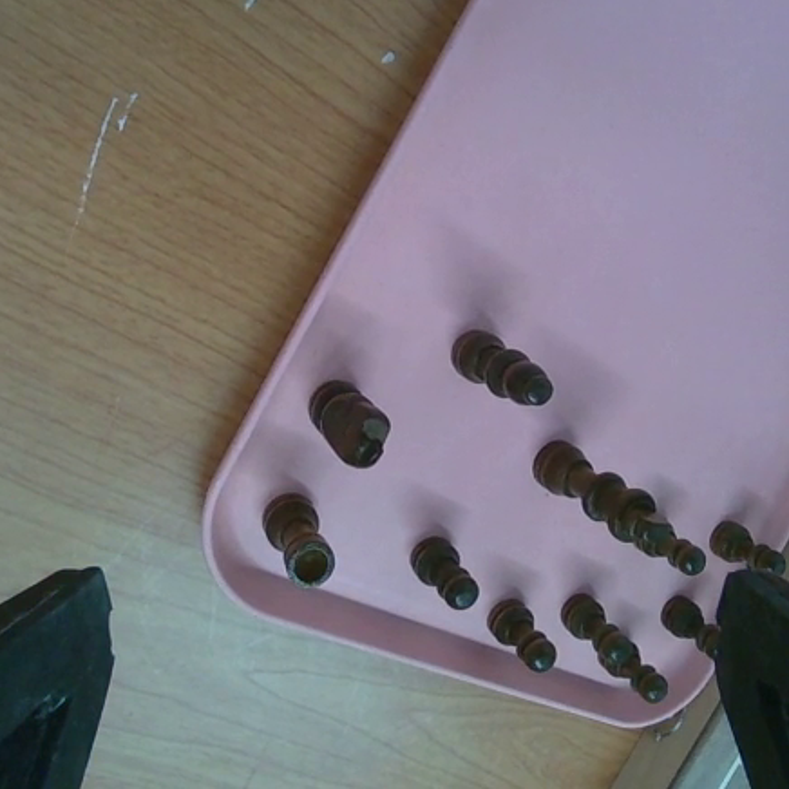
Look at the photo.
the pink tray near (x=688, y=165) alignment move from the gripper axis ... Right 9.5 cm, then up 3.0 cm
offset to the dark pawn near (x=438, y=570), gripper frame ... Right 0.8 cm, then down 8.7 cm, then forward 10.7 cm
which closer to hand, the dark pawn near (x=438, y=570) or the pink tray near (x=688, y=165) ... The dark pawn
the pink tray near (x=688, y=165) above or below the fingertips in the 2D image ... Above
